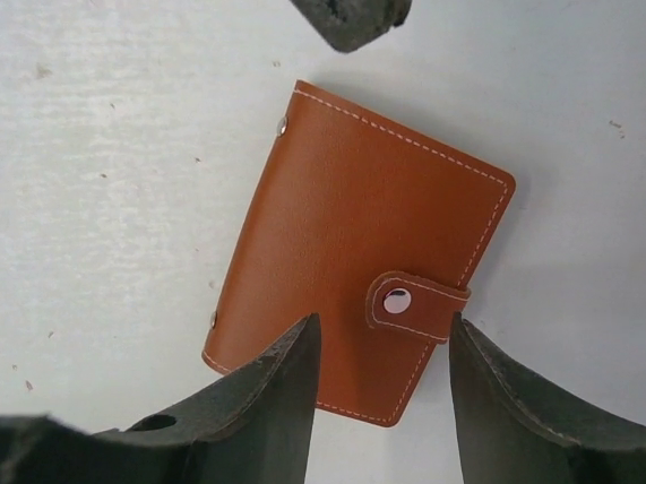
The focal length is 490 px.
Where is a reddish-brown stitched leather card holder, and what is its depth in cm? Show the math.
Position in the image: (376, 209)
Edge pixels: (245, 219), (460, 310)
Apparent size = sqrt((460 - 245)^2 + (310 - 219)^2) = 233 px
Actual size ≈ 7.9 cm
Distance = focal length * actual size / apparent size = 490 * 7.9 / 233 = 16.6 cm
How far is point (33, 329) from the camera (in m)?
0.18
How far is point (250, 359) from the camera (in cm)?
17.2
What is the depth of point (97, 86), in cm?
16.0
